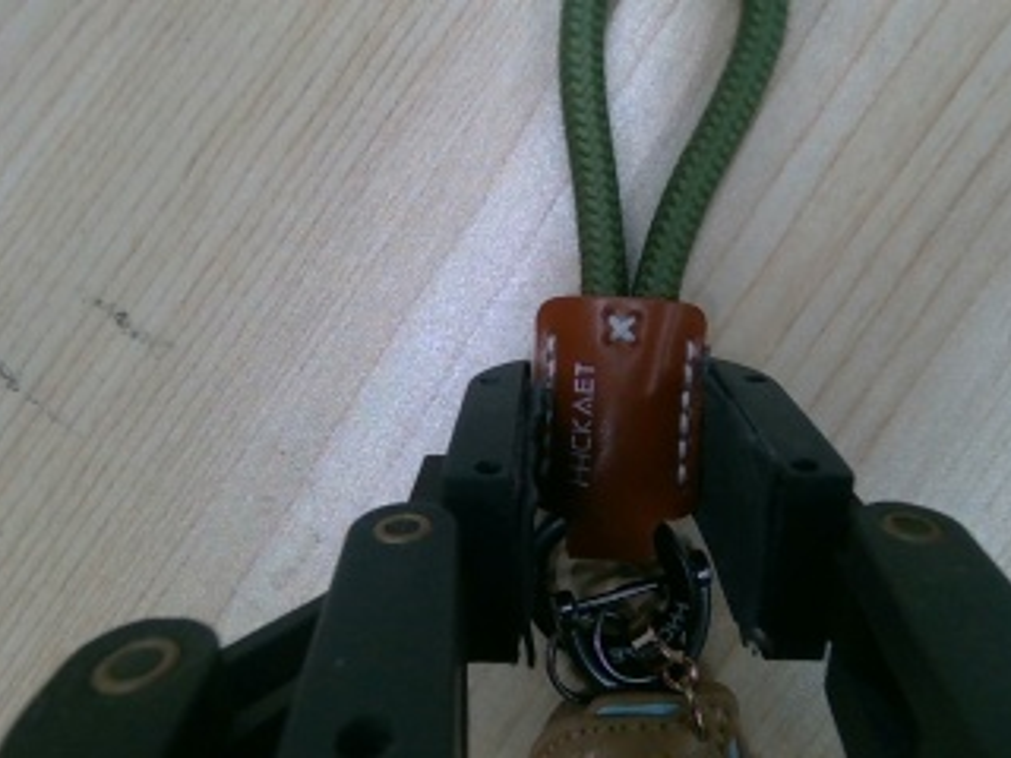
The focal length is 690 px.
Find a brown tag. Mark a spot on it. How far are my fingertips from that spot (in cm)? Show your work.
Where the fingertips would meet: at (605, 424), depth ≈ 11.4 cm
Brown tag: at (617, 361), depth ≈ 8.4 cm
Forward = object depth - fingertip depth = 8.4 - 11.4 = -3.0 cm
Right of the fingertips ≈ -0.1 cm
Down from the fingertips ≈ -1.0 cm
Straight-line distance = sqrt(forward^2 + right^2 + down^2) = sqrt((-3.0)^2 + (-0.1)^2 + (-1.0)^2) = 3.2 cm
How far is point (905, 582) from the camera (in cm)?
6.2
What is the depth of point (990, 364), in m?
0.106
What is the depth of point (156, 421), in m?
0.116
